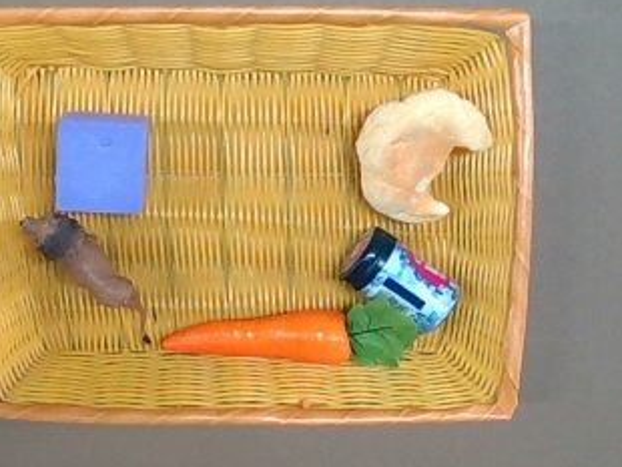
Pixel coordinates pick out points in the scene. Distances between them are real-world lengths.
- What's the as-the-crow-flies distance from point (468, 249) to point (334, 27)?
- 19.3 cm.
- What's the range from the camera to point (328, 403)?
- 56.3 cm.
- What's the camera's distance to point (576, 417)?
- 63.9 cm.
- Say the depth of point (468, 249).
- 59.6 cm.
